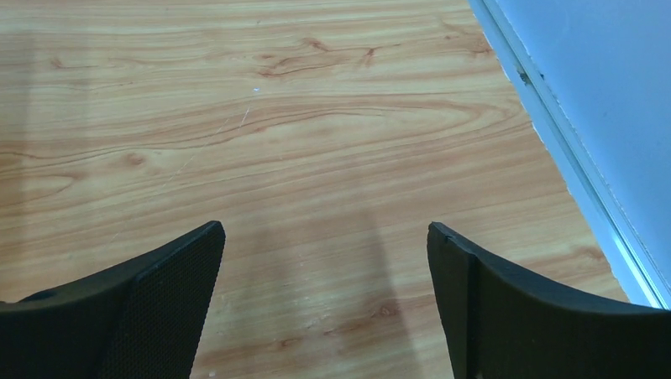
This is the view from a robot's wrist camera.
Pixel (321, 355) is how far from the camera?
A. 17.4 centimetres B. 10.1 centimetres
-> A
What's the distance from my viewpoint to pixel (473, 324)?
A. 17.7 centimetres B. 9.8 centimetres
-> B
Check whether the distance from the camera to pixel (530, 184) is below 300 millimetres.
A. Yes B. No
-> A
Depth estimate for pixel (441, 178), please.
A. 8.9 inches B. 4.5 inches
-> A
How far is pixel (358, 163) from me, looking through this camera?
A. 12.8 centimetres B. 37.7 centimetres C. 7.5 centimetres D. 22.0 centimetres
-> D
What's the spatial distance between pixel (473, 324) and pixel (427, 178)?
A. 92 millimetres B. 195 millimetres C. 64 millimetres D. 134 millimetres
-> D
